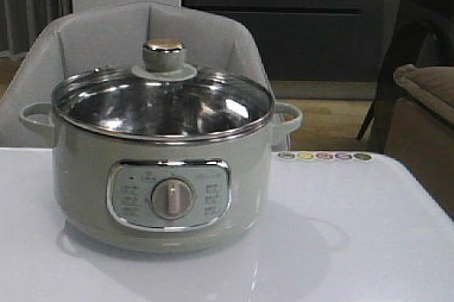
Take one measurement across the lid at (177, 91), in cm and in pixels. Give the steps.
Physical span ≈ 23.2 cm
Opposite edges: (54, 91), (268, 91)
Span in the image = 268 − 54 = 214 px
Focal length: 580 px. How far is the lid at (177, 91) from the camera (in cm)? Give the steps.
Depth = focal length × physical span / span in the image = 580 × 23.2 / 214 = 62.9 cm
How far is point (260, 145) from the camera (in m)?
0.59
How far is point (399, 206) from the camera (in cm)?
73.5
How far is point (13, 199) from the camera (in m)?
0.72
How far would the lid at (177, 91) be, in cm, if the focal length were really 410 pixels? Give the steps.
Depth = focal length × physical span / span in the image = 410 × 23.2 / 214 = 44.4 cm
